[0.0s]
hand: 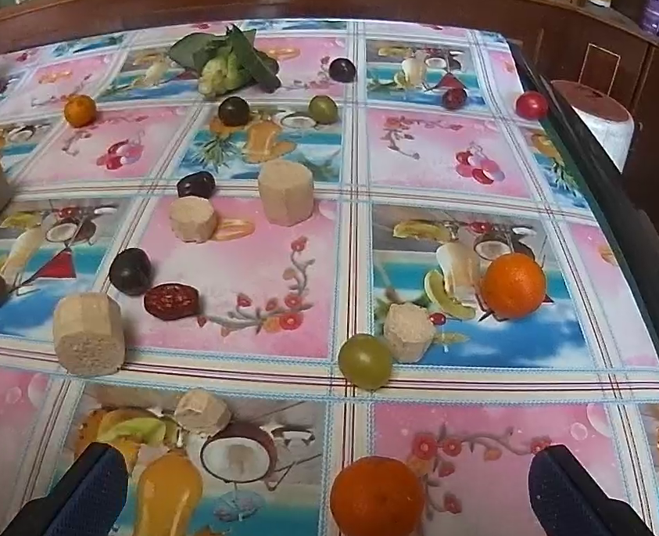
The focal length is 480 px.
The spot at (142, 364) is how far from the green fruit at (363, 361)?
Approximately 11.1 cm
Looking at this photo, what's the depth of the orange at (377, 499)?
Approximately 15.6 cm
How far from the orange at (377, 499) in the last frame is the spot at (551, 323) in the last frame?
Approximately 15.4 cm
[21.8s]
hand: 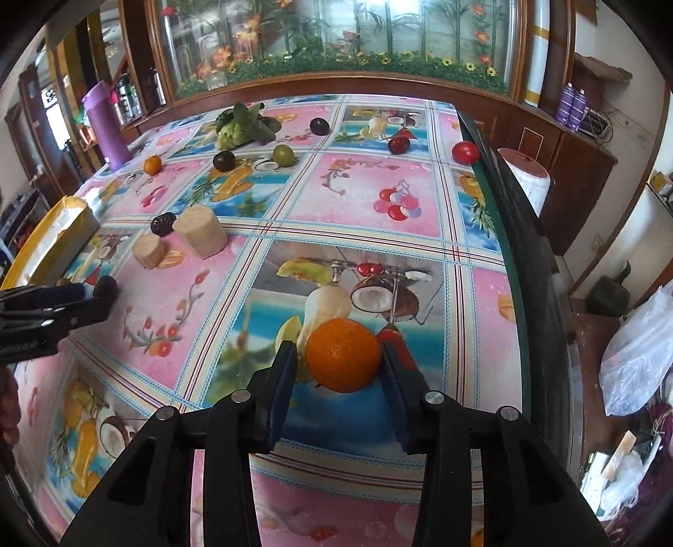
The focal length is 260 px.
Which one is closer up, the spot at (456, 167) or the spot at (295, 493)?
The spot at (295, 493)
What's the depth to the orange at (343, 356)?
Approximately 10.3 cm
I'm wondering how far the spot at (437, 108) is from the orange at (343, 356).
Approximately 40.0 cm
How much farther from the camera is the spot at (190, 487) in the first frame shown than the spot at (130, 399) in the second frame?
6.8 cm
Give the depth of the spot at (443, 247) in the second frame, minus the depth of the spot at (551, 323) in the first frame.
-7.7 cm
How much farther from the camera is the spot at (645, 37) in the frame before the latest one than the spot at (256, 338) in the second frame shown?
86.7 cm
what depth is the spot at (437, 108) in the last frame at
Approximately 31.6 cm
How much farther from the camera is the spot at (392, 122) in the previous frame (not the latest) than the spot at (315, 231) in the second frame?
21.9 cm
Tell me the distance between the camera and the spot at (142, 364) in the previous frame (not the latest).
Approximately 22.6 cm
